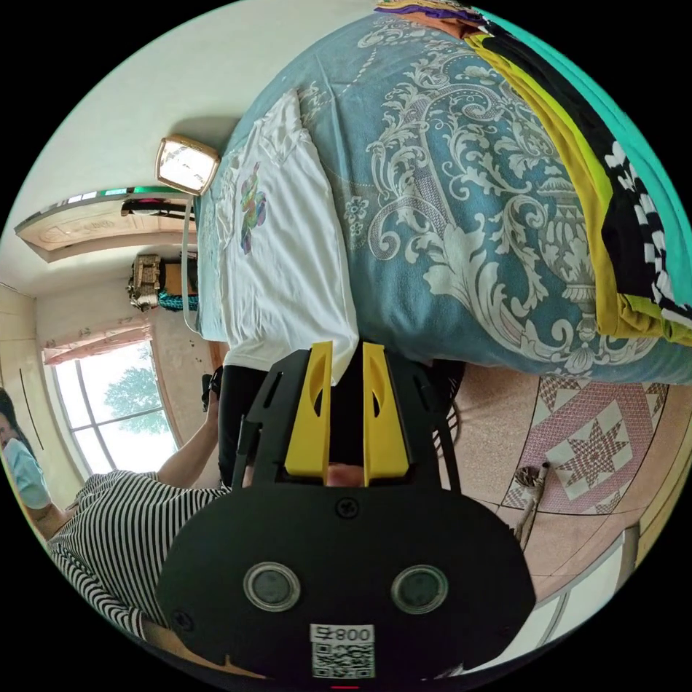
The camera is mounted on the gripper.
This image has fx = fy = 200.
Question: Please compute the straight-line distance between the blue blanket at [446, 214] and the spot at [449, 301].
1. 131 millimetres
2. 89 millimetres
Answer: 2

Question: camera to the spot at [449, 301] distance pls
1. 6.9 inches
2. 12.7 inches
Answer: 1

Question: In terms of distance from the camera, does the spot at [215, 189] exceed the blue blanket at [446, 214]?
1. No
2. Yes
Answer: 2

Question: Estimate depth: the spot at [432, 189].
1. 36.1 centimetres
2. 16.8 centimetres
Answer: 2

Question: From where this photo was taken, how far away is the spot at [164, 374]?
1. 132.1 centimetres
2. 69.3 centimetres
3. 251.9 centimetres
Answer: 3

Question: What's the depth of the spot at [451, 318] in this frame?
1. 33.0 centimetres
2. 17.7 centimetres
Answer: 2

